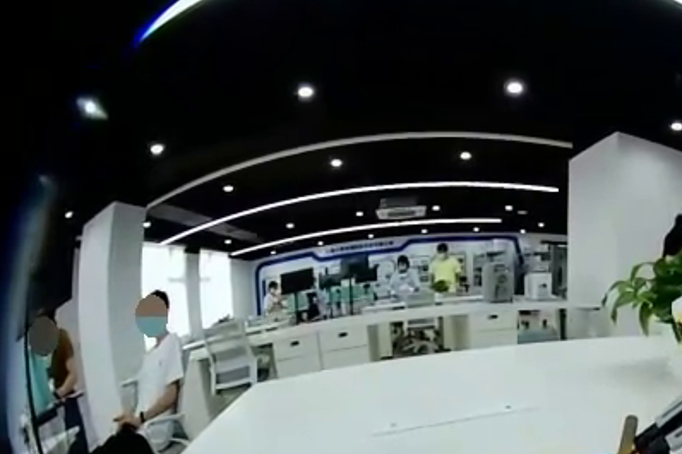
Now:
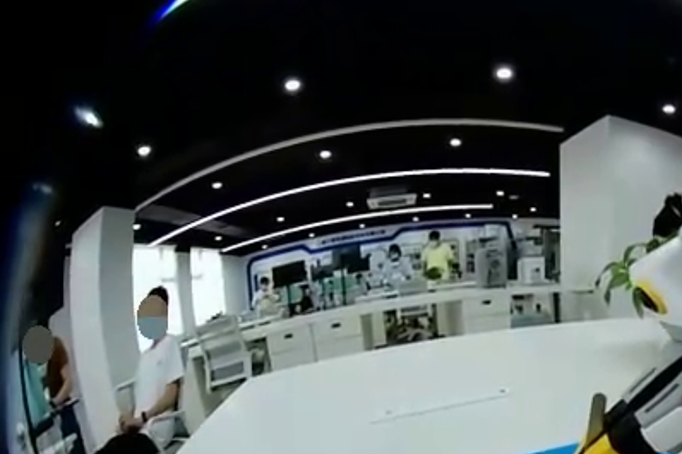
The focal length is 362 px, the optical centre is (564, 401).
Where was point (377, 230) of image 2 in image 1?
[386, 241]
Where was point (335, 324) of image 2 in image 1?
[341, 333]
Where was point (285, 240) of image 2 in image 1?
[294, 247]
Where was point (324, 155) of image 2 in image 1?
[335, 163]
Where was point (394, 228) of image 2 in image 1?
[403, 240]
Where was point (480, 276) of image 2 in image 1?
[487, 290]
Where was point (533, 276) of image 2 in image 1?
[540, 292]
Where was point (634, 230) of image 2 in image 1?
[643, 248]
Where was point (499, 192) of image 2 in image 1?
[508, 207]
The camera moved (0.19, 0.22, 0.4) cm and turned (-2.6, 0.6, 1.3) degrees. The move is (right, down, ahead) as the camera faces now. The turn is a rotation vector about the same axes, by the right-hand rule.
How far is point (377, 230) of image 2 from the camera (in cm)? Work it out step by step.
Match in image 1: (386, 241)
Lens distortion: too large to triangulate
Depth: about 443.3 cm
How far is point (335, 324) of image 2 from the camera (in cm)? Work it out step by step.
Match in image 1: (341, 333)
Lens distortion: too large to triangulate
Depth: about 215.0 cm
